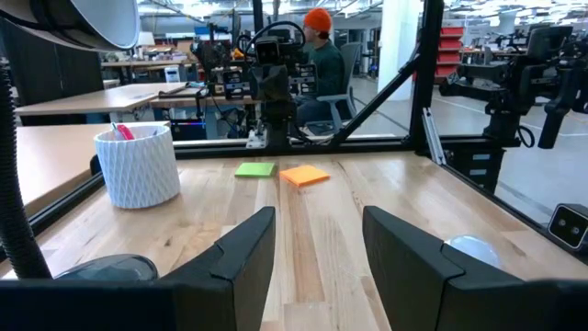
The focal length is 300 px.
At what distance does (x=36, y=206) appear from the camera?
60.8cm

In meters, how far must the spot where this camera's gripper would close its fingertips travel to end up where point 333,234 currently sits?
0.33

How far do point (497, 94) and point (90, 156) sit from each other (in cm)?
112.7

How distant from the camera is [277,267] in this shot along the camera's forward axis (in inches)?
14.34

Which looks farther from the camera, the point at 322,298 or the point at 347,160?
the point at 347,160

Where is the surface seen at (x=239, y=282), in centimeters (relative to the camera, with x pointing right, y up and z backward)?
(-1.2, -2.3, -6.0)

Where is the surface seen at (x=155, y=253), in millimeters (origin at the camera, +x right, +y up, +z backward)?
(-187, -114, -396)

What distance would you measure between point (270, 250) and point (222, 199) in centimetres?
46.8

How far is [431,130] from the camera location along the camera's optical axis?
73.1 cm

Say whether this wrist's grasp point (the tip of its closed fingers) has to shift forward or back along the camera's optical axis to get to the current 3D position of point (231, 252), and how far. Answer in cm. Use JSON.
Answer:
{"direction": "back", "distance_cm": 4.0}

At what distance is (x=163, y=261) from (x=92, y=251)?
113 millimetres

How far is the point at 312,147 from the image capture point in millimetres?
769

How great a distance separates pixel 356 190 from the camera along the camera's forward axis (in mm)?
563

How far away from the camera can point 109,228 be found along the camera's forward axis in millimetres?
456

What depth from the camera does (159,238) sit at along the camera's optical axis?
42.8 centimetres

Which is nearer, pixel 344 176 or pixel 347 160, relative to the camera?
pixel 344 176

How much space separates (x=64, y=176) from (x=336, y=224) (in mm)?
685

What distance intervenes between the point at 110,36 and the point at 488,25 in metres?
5.92

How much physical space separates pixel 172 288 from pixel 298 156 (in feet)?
2.37

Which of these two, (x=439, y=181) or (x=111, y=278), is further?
(x=439, y=181)

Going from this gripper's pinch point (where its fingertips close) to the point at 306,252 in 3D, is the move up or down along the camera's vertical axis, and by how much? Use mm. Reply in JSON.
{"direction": "down", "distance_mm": 92}

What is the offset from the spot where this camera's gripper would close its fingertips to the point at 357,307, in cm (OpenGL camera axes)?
(5.3, -12.2, -19.1)

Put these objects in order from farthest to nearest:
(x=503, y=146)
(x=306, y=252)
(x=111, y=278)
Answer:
(x=503, y=146)
(x=306, y=252)
(x=111, y=278)

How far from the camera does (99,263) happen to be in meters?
0.32

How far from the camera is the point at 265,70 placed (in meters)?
0.56

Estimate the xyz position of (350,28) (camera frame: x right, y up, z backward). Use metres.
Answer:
(0.895, 2.277, -4.856)

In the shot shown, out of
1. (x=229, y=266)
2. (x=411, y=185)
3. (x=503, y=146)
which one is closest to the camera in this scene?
(x=229, y=266)
